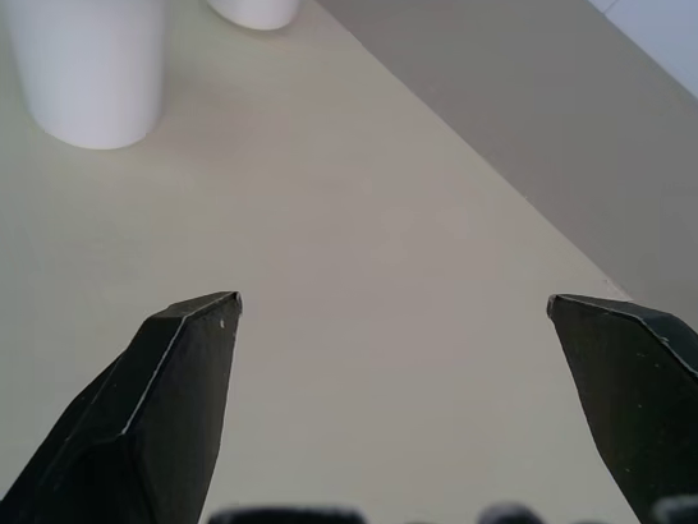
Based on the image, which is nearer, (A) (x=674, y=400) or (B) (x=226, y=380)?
(A) (x=674, y=400)

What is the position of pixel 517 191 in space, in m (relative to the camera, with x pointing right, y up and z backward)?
(0.152, 0.064, -0.452)

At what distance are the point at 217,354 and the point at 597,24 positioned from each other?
2.375 ft

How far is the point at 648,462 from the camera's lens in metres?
0.072

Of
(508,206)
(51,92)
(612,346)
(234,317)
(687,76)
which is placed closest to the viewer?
(612,346)

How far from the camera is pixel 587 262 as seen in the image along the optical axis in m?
0.446

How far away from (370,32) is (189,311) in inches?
17.52

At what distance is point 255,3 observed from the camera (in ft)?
1.274

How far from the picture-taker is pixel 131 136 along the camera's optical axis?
1.036ft

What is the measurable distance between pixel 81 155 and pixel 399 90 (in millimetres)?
268

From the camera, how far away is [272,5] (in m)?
0.398

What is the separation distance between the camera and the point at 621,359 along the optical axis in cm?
7.8

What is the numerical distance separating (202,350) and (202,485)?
21 millimetres

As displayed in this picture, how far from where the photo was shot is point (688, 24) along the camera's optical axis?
1.944 ft

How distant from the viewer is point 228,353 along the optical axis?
9.8cm

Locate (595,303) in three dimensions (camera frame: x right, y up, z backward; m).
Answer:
(0.044, -0.007, -0.090)

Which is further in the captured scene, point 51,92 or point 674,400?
point 51,92

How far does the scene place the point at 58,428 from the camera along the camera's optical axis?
61 millimetres

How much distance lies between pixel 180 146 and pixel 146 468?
30.5 cm

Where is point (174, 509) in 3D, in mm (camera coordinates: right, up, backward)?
(-24, -33, -68)

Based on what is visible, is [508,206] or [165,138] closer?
[165,138]

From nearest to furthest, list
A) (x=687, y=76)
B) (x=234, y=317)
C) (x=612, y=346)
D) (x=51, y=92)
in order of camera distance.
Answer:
(x=612, y=346)
(x=234, y=317)
(x=51, y=92)
(x=687, y=76)

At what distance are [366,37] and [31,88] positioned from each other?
0.935ft
